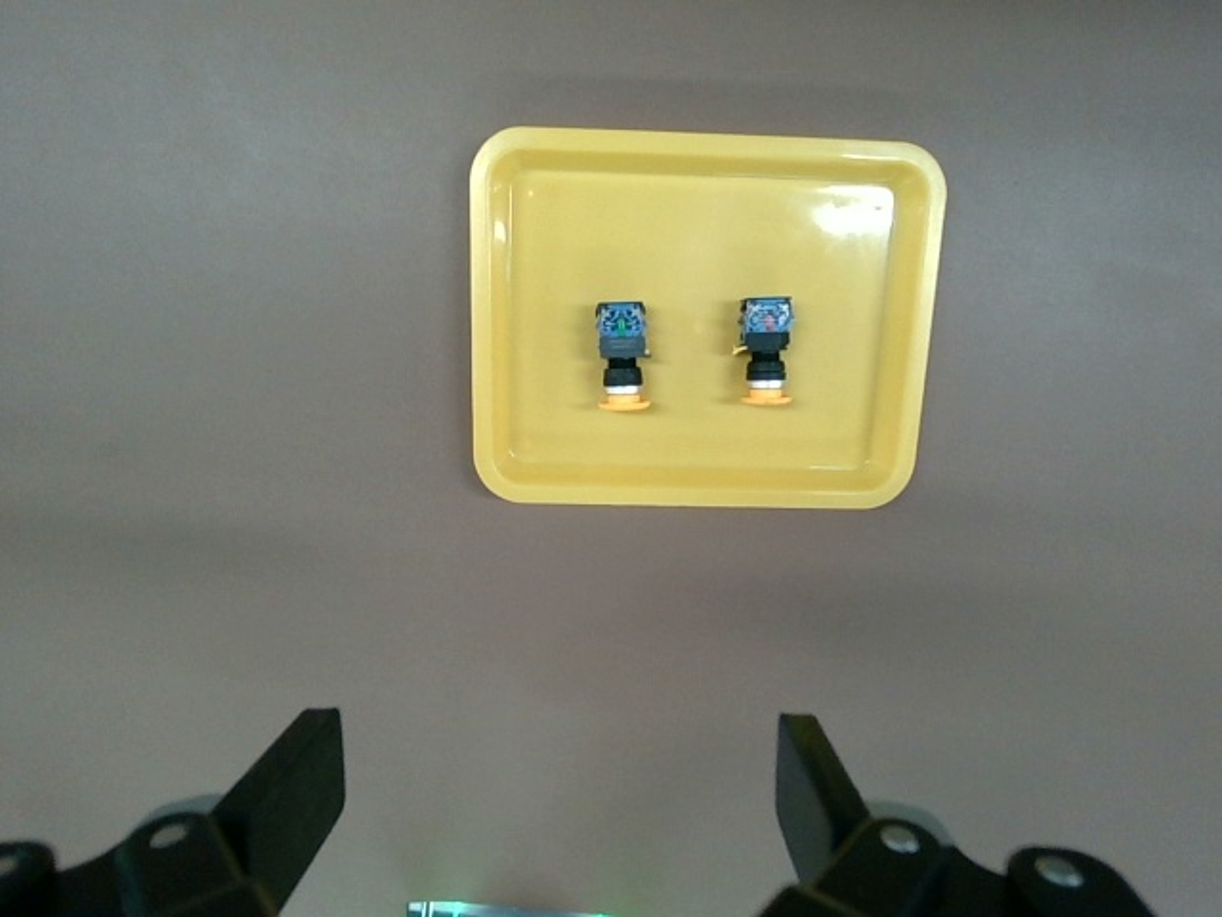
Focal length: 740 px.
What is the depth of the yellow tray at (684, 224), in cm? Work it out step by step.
True size: about 33.1 cm
Edges: (472, 312), (928, 327)
Size in pixels = sqrt((928 - 472)^2 + (327 - 312)^2) = 456 px
Depth = focal length * true size / size in pixels = 740 * 33.1 / 456 = 53.7 cm
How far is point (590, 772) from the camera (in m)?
0.64
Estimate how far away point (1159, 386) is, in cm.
57.7
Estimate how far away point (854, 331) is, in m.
0.56
